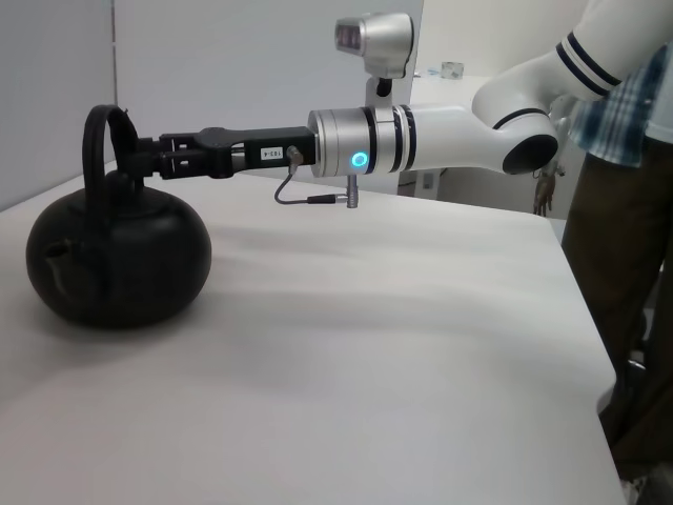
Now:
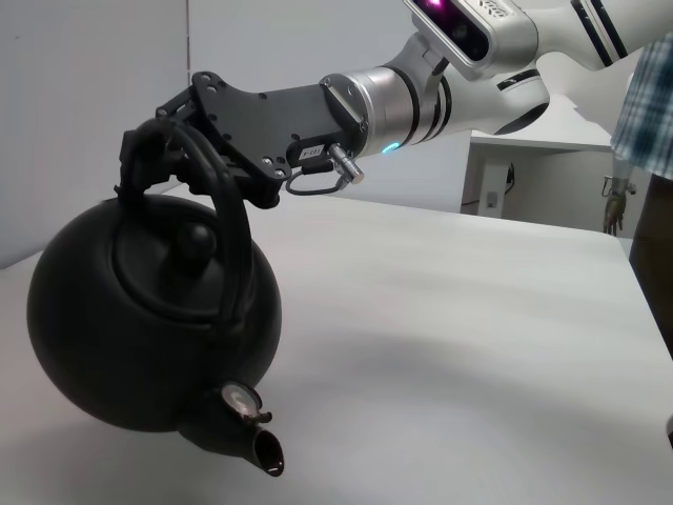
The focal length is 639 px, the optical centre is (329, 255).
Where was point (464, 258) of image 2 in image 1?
[403, 240]
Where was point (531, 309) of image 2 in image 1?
[469, 291]
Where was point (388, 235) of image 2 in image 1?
[327, 217]
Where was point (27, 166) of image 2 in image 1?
out of view
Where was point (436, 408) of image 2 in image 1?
[377, 394]
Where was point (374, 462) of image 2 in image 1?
[314, 452]
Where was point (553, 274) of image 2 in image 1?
[490, 255]
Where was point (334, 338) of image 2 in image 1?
[273, 324]
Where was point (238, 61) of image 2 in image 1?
[167, 36]
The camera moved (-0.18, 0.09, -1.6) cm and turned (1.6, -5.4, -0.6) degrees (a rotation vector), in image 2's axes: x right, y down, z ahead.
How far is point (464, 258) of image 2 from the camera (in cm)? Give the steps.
Same point in image 1: (403, 240)
Lens distortion: small
With the camera's turn undone = (403, 240) rotated by (-1.6, 5.4, 0.6) degrees = (465, 259)
Shift in x = 465 - 464 = 1 px, too small to triangulate
Depth by eye ≈ 72.0 cm
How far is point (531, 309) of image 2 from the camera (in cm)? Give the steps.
Same point in image 1: (469, 291)
Lens distortion: small
With the camera's turn undone = (469, 291) rotated by (-1.6, 5.4, 0.6) degrees = (534, 312)
Shift in x = 534 - 531 = 3 px, too small to triangulate
Depth by eye ≈ 60.0 cm
